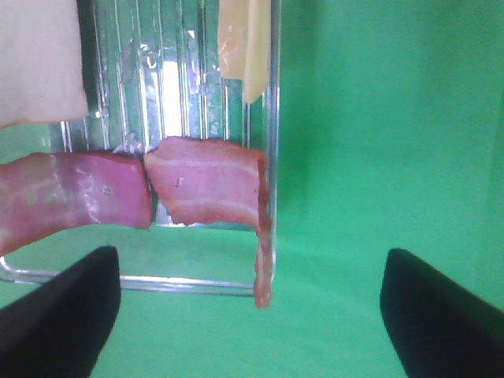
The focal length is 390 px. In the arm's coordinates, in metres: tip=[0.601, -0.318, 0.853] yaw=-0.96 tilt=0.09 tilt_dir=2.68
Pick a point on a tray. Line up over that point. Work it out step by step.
Tray: pixel (154, 84)
Going straight down, the gripper lands at: (258, 211)
Gap right in the image ≈ -0.058 m
Gap up in the image ≈ 0.038 m
Image right, in the arm's axes = (cos(yaw), sin(yaw)) = (cos(-0.96), sin(-0.96)) = (0.574, -0.819)
Image up, in the arm's axes = (-sin(yaw), cos(yaw)) = (0.819, 0.574)
Move = gap right × image right + gap up × image up = -0.058 × (0.574, -0.819) + 0.038 × (0.819, 0.574) = (-0.002, 0.069) m
Target = tip + move = (0.601, -0.318) + (-0.002, 0.069) = (0.599, -0.249) m
Length of the move = √((-0.002)² + 0.069²) = 0.069 m
Lined up before moving (within 0.02 m)? 0.069 ≥ 0.02, so no
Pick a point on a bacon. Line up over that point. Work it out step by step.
Bacon: pixel (53, 193)
Going straight down, the gripper lands at: (258, 211)
Gap right in the image ≈ -0.109 m
Gap up in the image ≈ -0.016 m (measured in the arm's xy plane; from this camera angle, the point appears above the landing spot)
Image right, in the arm's axes = (cos(yaw), sin(yaw)) = (cos(-0.96), sin(-0.96)) = (0.574, -0.819)
Image up, in the arm's axes = (-sin(yaw), cos(yaw)) = (0.819, 0.574)
Move = gap right × image right + gap up × image up = -0.109 × (0.574, -0.819) + (-0.016) × (0.819, 0.574) = (-0.076, 0.080) m
Target = tip + move = (0.601, -0.318) + (-0.076, 0.080) = (0.525, -0.238) m
Length of the move = √((-0.076)² + 0.080²) = 0.110 m
Lined up before moving (within 0.02 m)? 0.110 ≥ 0.02, so no
